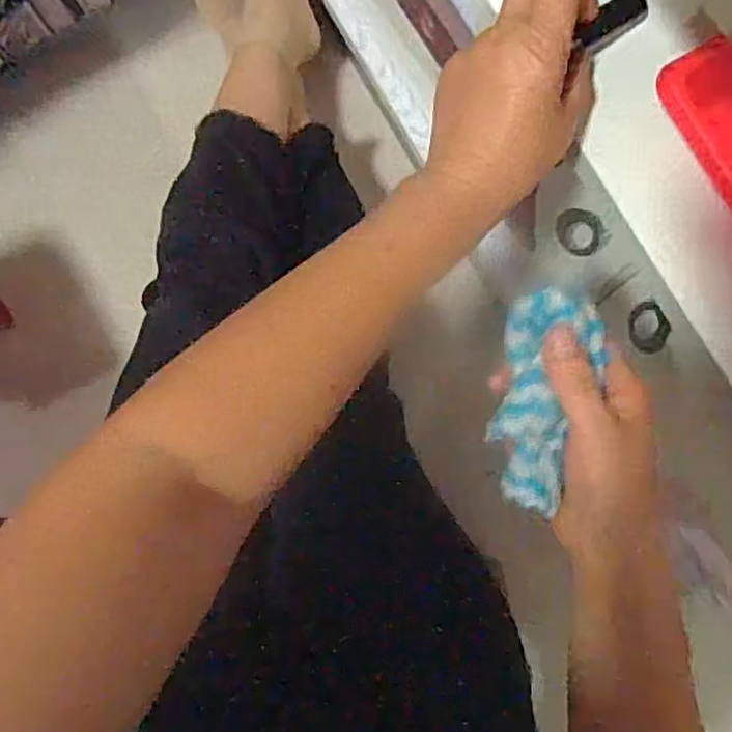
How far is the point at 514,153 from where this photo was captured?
35.3 cm

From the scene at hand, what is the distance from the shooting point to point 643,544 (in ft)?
1.139

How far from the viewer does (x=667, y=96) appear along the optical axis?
37.2 centimetres

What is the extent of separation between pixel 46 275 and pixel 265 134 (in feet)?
1.343

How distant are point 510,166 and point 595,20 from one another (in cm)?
10.1

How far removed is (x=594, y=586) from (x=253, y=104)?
60.7 centimetres

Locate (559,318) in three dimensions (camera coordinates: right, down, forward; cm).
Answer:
(9.8, -2.4, 35.2)

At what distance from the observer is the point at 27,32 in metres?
0.757

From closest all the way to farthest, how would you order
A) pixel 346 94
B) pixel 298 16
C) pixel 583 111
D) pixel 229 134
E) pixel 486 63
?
pixel 486 63, pixel 583 111, pixel 229 134, pixel 298 16, pixel 346 94

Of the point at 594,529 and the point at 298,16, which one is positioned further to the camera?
the point at 298,16

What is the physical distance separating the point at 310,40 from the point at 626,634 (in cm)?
69.9

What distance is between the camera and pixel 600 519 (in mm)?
347

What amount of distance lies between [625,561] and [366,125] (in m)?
0.668

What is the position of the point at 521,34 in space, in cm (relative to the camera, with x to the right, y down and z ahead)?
(7.6, -16.3, 34.0)

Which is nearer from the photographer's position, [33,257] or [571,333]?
[571,333]

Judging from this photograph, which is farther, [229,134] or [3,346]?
[3,346]

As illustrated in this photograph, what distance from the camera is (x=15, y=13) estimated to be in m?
0.729

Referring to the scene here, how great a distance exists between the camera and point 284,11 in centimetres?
75.1

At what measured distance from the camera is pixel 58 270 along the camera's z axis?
91.8 cm

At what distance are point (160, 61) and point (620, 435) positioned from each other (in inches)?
30.35

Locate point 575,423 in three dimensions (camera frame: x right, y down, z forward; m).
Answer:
(0.104, 0.029, 0.344)

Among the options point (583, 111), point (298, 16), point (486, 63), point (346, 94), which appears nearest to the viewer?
point (486, 63)

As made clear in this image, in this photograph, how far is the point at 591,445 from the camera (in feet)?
1.122
